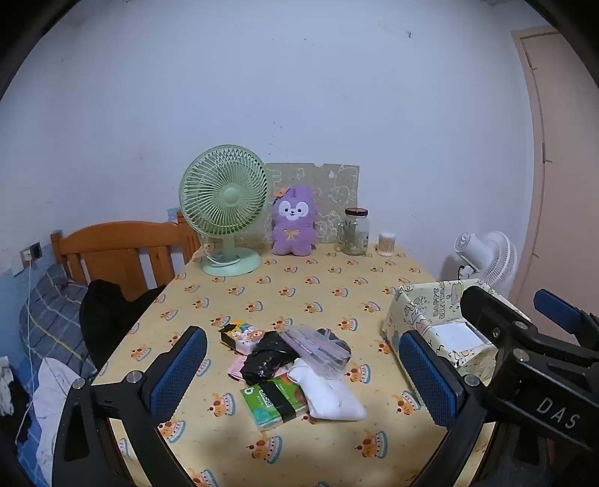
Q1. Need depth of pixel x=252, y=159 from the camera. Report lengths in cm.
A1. 48.9 centimeters

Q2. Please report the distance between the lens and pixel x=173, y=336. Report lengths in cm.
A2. 35.2 centimeters

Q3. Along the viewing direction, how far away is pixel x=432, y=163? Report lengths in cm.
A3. 72.5 centimeters

